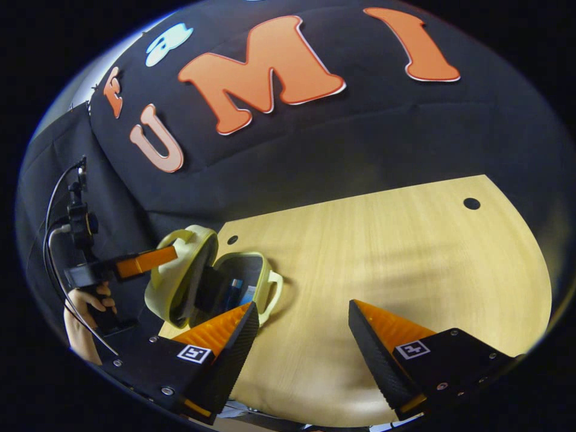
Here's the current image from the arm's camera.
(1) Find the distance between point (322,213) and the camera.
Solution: I'd estimate 0.65 metres.
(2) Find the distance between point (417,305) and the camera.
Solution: I'd estimate 0.28 metres.
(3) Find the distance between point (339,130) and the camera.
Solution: I'd estimate 0.44 metres.
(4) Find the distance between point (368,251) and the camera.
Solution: I'd estimate 0.45 metres.
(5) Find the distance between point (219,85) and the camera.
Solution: I'd estimate 0.37 metres.
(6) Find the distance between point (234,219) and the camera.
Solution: I'd estimate 0.84 metres.
